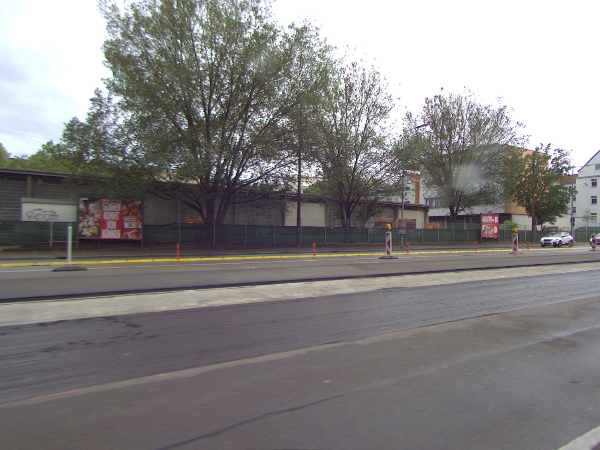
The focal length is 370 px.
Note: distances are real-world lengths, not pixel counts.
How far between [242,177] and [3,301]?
2361 centimetres

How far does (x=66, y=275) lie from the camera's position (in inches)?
353

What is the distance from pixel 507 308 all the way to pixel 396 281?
363 centimetres

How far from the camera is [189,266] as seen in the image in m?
11.5

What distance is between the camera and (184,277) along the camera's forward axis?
30.3 ft

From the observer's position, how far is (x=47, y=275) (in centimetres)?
913

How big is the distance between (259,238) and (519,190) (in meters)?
42.8

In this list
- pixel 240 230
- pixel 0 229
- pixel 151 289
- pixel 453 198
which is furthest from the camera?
pixel 453 198

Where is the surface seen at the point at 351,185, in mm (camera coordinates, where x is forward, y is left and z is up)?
(35774, -4945, 3692)

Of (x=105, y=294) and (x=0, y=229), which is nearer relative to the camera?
(x=105, y=294)

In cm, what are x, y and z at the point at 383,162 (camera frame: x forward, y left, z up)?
(3309, -739, 537)

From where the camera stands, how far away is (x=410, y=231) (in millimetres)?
38315

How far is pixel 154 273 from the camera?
9.68m

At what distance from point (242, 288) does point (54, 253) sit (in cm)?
1532

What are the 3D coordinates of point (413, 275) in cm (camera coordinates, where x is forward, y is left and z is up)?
(1143, -351, -150)

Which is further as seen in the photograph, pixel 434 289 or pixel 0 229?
pixel 0 229

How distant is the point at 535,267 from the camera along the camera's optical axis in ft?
47.2

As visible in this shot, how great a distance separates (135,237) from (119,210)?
1.94 meters

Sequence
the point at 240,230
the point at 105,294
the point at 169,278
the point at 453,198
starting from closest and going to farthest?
the point at 105,294 → the point at 169,278 → the point at 240,230 → the point at 453,198

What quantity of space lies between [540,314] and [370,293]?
3.27 metres

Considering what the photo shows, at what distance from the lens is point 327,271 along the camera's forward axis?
1114 cm

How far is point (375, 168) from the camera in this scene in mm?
33366

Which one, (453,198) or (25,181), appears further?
(453,198)
